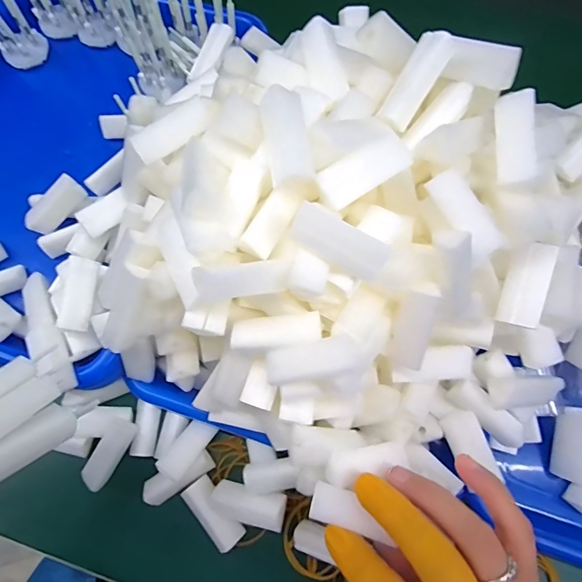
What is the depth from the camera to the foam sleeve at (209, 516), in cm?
27.0
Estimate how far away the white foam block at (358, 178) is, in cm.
20.0
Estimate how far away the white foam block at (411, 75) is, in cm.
21.0
